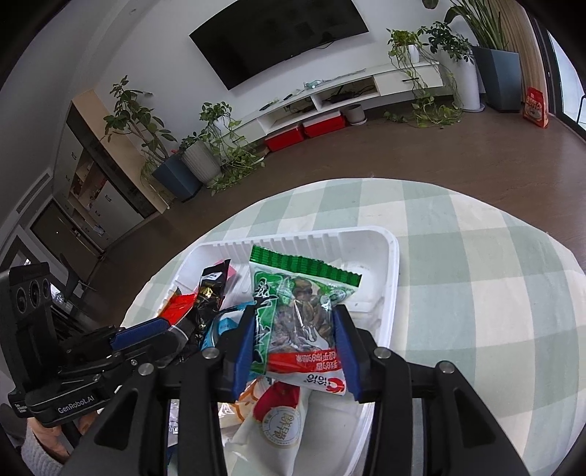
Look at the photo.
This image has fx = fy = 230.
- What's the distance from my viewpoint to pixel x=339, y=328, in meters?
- Roughly 0.102 m.
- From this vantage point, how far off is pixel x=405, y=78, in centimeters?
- Roughly 102.1 cm.
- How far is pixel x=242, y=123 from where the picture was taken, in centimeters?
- Roughly 160.9 cm.
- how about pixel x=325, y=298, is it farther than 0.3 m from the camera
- No.
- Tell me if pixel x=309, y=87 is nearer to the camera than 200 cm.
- Yes.
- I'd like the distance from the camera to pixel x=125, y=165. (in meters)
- Roughly 2.032 m.
